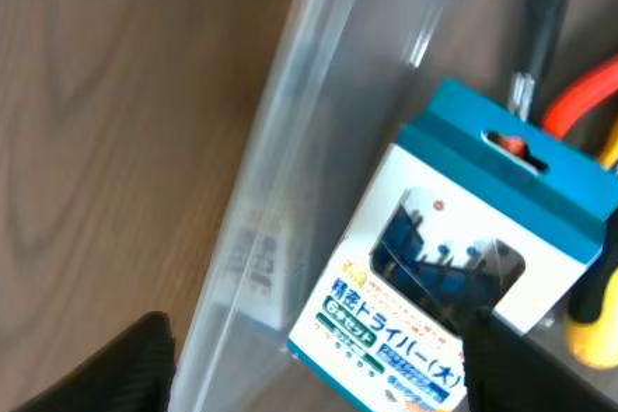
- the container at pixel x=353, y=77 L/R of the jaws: right
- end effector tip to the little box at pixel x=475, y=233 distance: 7.8 centimeters
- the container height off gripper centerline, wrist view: 1.5 centimeters up
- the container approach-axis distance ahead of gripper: 15.0 centimeters
